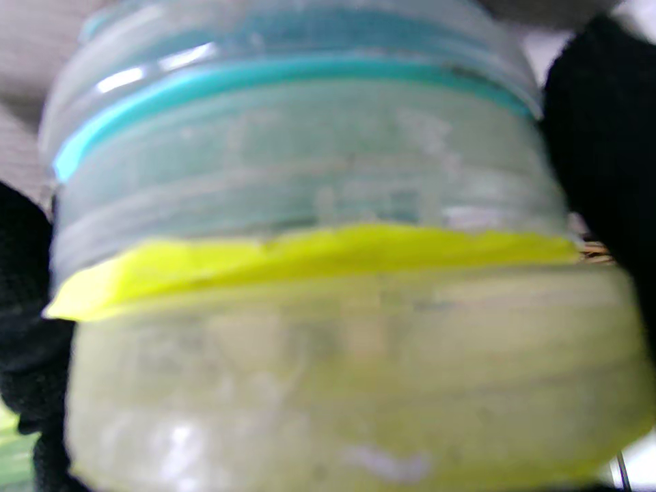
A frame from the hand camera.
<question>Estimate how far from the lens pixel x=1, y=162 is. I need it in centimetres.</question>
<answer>Approx. 7.5 centimetres.</answer>
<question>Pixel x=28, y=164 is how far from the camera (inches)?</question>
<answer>Approx. 3.0 inches.</answer>
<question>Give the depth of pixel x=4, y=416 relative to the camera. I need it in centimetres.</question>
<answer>Approx. 43.6 centimetres.</answer>
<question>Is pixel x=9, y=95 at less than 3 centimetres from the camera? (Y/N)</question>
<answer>N.</answer>
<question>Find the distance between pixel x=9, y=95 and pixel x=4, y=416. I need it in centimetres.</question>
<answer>Approx. 57.3 centimetres.</answer>
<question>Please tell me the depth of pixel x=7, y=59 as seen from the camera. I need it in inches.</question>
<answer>Approx. 2.0 inches.</answer>
